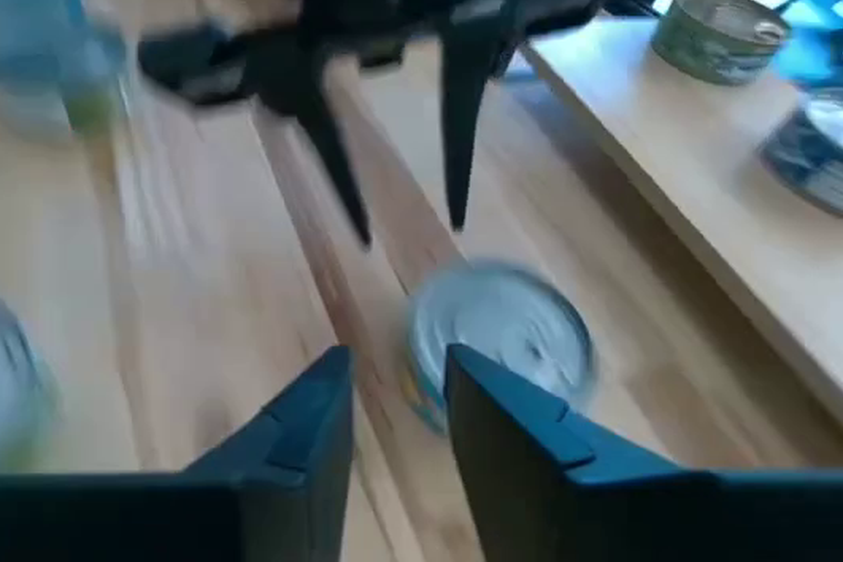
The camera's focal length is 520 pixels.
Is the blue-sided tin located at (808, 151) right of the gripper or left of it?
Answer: right
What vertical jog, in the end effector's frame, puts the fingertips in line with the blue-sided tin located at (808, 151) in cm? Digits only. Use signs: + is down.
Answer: -2.0
